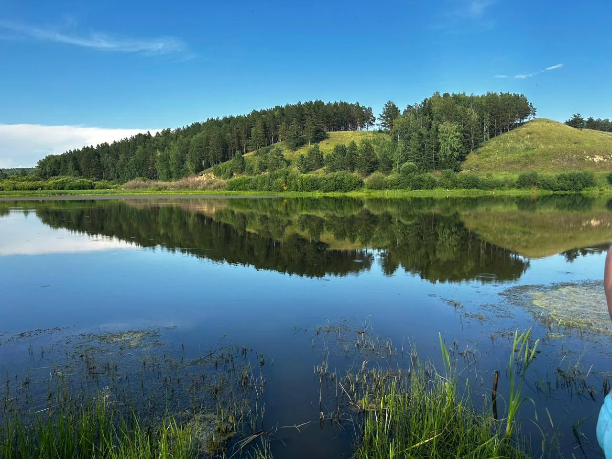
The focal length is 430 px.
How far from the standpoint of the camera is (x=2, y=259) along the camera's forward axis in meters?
22.1

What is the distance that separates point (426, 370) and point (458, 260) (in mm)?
13075

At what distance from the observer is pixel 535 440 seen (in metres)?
6.56

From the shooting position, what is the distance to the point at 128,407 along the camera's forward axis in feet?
24.4

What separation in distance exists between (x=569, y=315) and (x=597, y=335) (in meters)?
1.66

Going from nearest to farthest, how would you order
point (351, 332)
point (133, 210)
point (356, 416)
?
point (356, 416), point (351, 332), point (133, 210)

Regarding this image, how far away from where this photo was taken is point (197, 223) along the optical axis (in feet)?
123

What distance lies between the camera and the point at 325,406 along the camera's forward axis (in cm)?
753

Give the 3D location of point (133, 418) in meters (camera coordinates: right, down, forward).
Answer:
(-2.81, 3.07, 6.97)

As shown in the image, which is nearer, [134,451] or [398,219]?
[134,451]

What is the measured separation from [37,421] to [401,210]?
1796 inches

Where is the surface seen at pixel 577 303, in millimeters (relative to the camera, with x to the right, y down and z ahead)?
(8544, 2337, 13461)

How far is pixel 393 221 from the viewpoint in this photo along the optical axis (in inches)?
1473

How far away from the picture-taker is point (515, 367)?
9055 millimetres

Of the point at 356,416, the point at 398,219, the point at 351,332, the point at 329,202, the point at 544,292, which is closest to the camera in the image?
the point at 356,416

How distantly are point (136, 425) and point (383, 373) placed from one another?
467 centimetres

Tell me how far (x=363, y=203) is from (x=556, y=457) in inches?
2276

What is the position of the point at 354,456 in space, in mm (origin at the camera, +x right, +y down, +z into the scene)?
(684, 3235, 6094)

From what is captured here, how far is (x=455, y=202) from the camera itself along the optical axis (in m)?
60.3

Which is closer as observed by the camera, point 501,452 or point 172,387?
point 501,452

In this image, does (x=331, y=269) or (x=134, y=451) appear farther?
(x=331, y=269)

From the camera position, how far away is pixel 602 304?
13.4 m

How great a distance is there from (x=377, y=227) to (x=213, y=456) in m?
28.3
